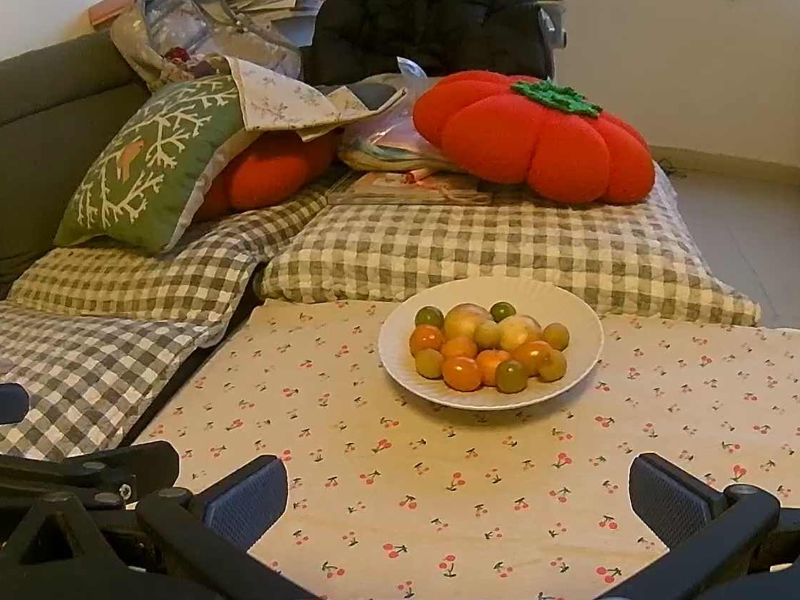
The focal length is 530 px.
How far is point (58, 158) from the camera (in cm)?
77.4
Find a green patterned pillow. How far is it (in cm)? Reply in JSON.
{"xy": [144, 191], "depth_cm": 61.8}
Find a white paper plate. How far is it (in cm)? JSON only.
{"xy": [539, 300], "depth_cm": 56.0}
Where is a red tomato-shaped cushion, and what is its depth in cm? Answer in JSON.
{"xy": [507, 130], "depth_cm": 65.2}
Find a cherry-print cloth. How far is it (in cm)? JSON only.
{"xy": [412, 499], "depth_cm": 39.9}
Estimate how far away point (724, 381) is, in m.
0.491
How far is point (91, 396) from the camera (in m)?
0.437
